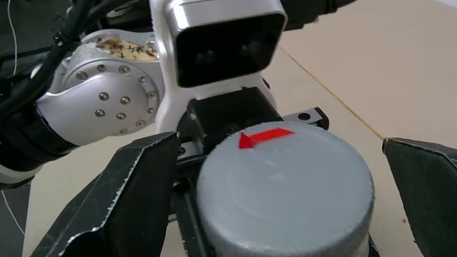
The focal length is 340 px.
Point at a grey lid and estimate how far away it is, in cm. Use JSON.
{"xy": [284, 203], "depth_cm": 8.2}
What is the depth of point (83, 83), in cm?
19.3
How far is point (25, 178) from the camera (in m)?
0.23
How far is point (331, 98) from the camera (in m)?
0.47
